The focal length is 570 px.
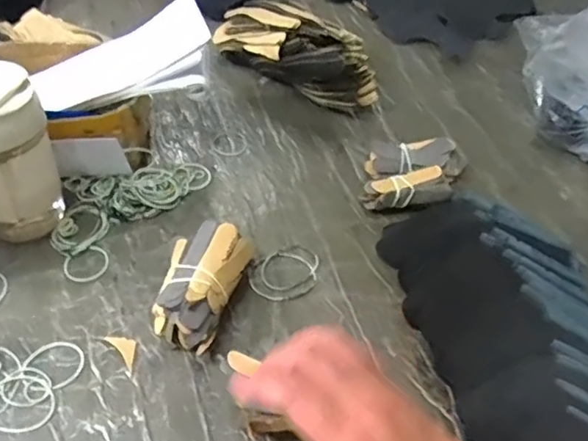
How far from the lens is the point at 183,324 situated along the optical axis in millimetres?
439

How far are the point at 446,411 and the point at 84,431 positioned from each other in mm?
279

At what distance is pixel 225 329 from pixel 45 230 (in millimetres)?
213

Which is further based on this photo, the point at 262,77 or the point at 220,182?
the point at 262,77

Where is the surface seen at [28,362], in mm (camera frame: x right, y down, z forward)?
(-218, 116, 447)

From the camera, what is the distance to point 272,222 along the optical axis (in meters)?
0.582

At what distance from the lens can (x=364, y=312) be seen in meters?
0.521

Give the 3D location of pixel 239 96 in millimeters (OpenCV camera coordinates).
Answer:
(-71, -156, 715)

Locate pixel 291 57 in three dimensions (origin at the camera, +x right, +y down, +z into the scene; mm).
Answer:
(-6, -193, 678)

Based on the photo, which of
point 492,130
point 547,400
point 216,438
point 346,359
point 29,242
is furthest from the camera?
point 492,130

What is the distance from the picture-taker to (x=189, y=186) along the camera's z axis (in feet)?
1.968

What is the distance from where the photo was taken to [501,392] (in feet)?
1.601

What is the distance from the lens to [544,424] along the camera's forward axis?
471 mm

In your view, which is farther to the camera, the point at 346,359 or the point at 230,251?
the point at 230,251

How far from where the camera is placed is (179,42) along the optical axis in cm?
55.9

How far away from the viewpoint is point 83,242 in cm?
53.4

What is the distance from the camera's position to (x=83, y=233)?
541 millimetres

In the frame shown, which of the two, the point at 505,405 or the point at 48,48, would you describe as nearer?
the point at 505,405

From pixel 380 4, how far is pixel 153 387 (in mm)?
652

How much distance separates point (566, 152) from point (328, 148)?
0.269 metres

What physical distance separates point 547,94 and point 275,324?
401 millimetres

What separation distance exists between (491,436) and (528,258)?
156 mm

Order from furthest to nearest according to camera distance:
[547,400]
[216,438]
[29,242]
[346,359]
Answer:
[29,242], [547,400], [216,438], [346,359]
